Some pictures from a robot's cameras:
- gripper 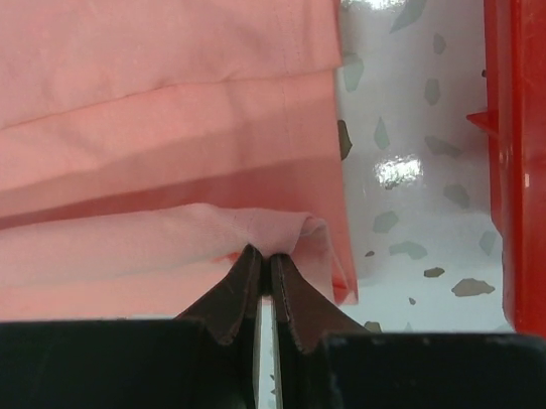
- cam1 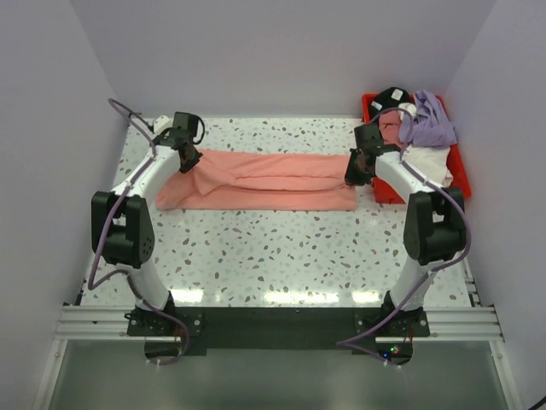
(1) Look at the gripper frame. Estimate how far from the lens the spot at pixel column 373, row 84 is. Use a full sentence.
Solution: From where the picture was taken, the spot at pixel column 373, row 84 is about 178 mm away.
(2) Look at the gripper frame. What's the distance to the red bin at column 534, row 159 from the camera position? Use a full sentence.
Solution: The red bin at column 534, row 159 sits 109 mm from the camera.
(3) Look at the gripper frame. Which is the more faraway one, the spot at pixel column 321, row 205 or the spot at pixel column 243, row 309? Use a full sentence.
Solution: Of the spot at pixel column 321, row 205 and the spot at pixel column 243, row 309, the one sitting further away is the spot at pixel column 321, row 205.
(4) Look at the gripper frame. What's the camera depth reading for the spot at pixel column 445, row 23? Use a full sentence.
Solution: The depth of the spot at pixel column 445, row 23 is 165 mm.
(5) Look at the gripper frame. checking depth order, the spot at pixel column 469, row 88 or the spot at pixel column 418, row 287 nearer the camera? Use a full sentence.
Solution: Comparing how far the spot at pixel column 469, row 88 and the spot at pixel column 418, row 287 are from the camera, the nearer is the spot at pixel column 469, row 88.
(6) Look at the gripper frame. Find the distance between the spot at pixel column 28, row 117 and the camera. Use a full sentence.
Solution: The camera is separated from the spot at pixel column 28, row 117 by 208 mm.
